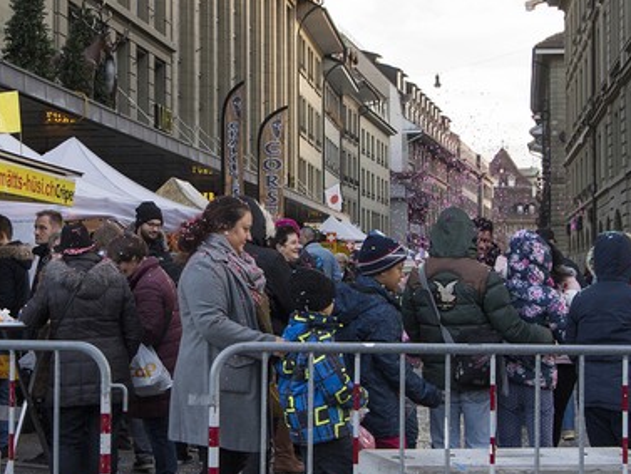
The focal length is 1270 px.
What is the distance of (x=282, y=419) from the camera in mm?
8301

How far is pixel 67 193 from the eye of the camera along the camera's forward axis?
11514 millimetres

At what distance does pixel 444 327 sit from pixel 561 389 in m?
2.68

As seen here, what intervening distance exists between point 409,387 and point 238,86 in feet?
92.6

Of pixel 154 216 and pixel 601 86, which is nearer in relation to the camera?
pixel 154 216

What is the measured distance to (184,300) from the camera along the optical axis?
6.28 metres

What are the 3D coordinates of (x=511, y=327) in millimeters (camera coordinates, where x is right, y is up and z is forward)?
(1090, -503, 7151)

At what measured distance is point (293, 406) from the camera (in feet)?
19.5

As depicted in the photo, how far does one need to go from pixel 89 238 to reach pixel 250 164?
40268mm

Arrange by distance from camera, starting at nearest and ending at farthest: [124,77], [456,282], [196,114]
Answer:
[456,282] → [124,77] → [196,114]

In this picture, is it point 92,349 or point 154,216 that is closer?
point 92,349

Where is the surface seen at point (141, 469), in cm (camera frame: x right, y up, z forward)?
(-127, -169, 926)

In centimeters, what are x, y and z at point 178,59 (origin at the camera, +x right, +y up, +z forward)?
(-398, 514, 3655)

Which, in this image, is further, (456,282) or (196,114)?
(196,114)

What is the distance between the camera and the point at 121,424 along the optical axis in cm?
978

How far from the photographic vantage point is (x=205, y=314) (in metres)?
6.19

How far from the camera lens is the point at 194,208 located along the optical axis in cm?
1788

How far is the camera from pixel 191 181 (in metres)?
34.0

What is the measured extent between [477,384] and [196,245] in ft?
6.25

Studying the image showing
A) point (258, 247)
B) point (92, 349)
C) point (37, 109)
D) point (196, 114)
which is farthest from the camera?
point (196, 114)

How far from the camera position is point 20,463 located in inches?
371

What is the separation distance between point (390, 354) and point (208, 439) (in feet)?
3.04

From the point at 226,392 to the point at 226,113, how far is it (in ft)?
93.6
